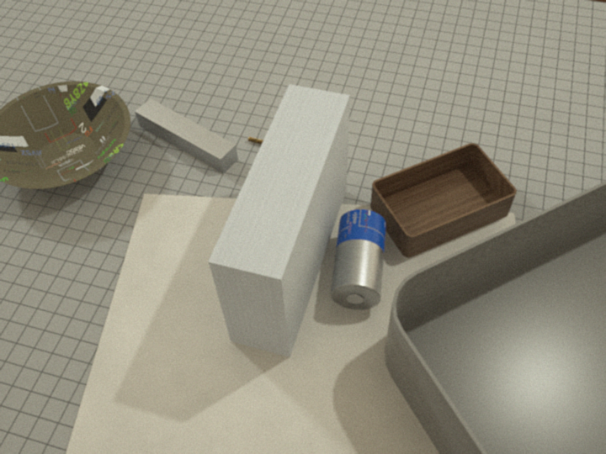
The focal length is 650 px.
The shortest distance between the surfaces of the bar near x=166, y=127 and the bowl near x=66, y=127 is 1.3cm.
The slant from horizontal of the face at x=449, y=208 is 0 deg.
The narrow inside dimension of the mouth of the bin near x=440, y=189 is 5.3cm.
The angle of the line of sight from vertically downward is 36 deg.
